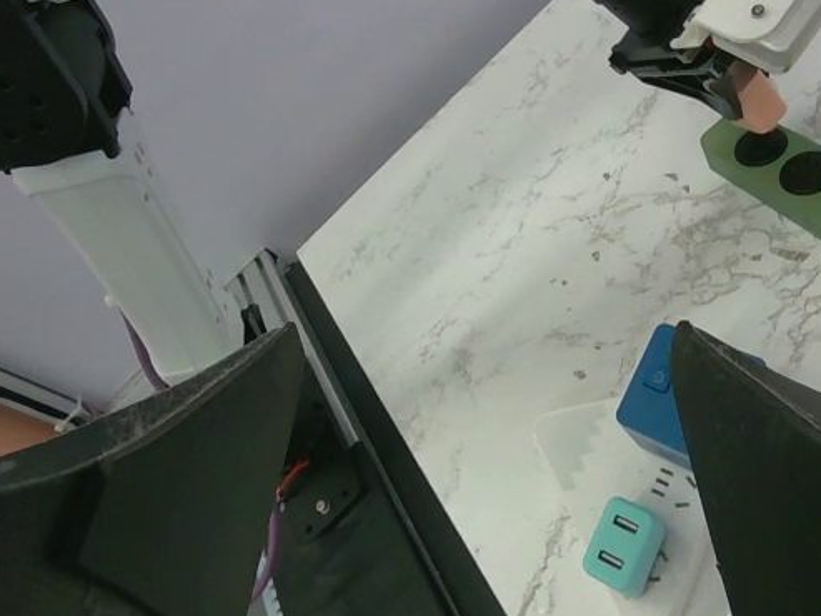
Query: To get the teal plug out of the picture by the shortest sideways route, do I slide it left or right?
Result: Right.
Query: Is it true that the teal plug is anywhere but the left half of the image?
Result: Yes.
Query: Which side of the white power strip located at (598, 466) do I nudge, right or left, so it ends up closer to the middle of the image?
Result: Right.
